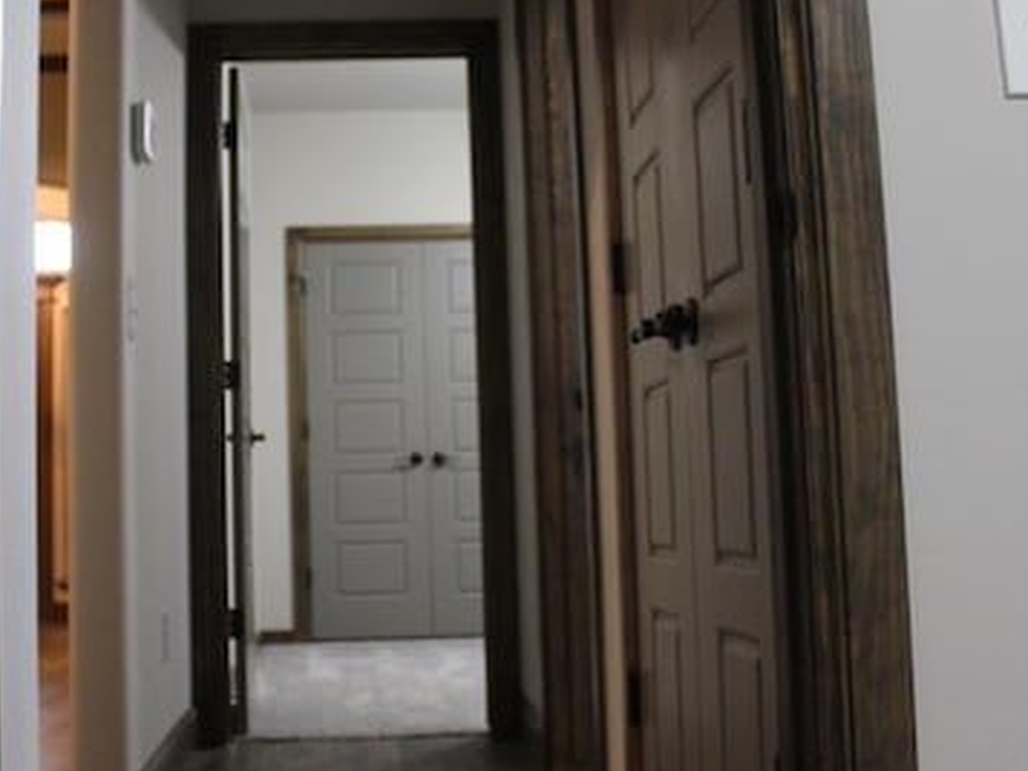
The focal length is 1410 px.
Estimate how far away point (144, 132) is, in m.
3.234
